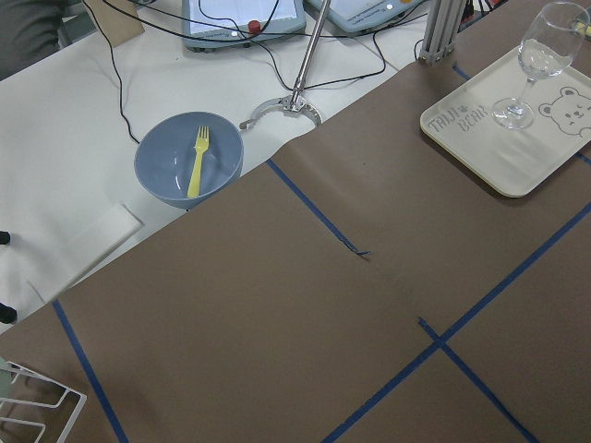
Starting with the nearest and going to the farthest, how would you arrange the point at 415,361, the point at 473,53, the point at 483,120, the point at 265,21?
the point at 415,361
the point at 483,120
the point at 473,53
the point at 265,21

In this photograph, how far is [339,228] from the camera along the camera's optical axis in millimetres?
667

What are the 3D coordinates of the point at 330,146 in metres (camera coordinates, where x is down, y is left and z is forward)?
(-0.134, -0.059, 0.742)

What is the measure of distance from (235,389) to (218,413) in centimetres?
3.5

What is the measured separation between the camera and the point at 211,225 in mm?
684

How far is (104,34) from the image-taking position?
1022 millimetres

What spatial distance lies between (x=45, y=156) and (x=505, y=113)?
0.909 m

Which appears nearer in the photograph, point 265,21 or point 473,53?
point 473,53

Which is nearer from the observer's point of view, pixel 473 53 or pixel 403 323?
pixel 403 323

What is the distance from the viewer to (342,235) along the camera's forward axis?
660mm

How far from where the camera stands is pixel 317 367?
0.572 metres

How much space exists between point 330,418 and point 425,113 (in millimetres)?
519

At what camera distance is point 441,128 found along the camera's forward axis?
0.740 metres

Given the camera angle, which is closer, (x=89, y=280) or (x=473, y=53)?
(x=89, y=280)

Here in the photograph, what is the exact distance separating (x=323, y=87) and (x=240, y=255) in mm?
479

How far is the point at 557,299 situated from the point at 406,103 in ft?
1.323

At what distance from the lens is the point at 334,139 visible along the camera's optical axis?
0.748 metres

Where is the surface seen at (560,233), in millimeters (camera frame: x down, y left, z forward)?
(14, -395, 638)

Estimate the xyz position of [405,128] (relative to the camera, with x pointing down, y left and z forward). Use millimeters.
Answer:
(-166, -191, 748)

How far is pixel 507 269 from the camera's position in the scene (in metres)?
0.618

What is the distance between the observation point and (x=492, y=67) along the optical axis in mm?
794

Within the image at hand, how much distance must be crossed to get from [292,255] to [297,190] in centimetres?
11.5

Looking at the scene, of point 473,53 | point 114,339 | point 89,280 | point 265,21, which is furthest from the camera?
point 265,21
